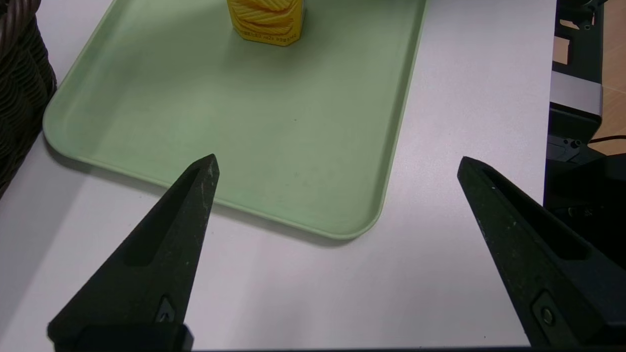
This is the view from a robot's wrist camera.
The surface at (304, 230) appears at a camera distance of 0.245 m.
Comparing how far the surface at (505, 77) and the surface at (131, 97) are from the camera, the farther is the surface at (505, 77).
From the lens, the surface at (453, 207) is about 0.268 m away.
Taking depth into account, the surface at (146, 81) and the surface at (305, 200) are 0.169 m apart.
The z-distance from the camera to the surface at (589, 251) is 0.076 m.
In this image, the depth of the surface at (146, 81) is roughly 0.274 m.
